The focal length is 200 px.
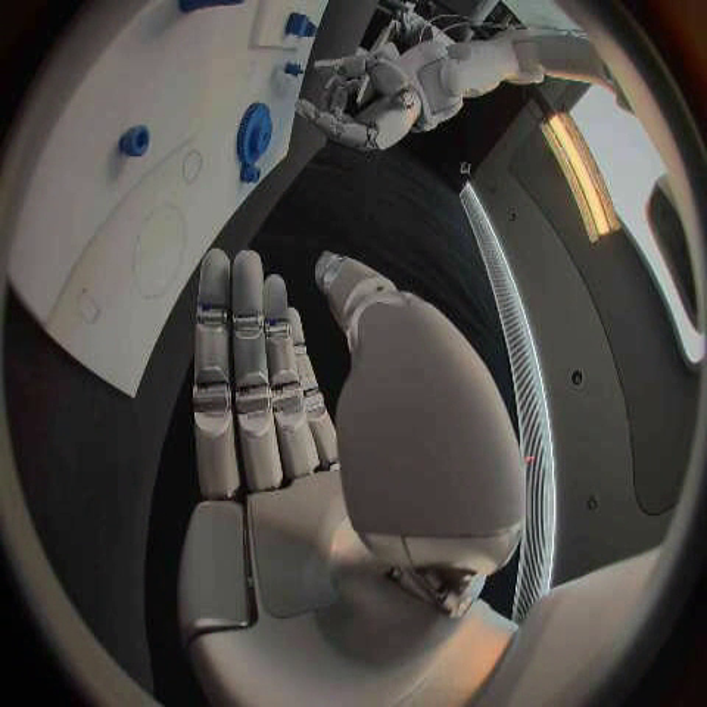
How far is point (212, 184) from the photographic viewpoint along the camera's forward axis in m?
0.140

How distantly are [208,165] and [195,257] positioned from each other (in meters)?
0.076

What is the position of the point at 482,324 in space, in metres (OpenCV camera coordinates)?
(0.936, -0.156, 1.193)

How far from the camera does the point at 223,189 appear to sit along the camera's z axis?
161mm

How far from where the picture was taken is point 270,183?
30.6 centimetres

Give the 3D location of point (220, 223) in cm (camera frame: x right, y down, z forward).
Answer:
(-15.1, -12.2, 18.5)

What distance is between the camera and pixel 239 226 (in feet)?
0.859

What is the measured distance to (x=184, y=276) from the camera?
154 millimetres

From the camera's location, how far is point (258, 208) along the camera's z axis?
0.304 meters

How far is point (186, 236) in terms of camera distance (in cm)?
13.4

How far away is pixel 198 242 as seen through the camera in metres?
0.157

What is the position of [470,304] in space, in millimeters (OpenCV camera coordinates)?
(844, -269, 1200)

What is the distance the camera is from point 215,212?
0.548 feet
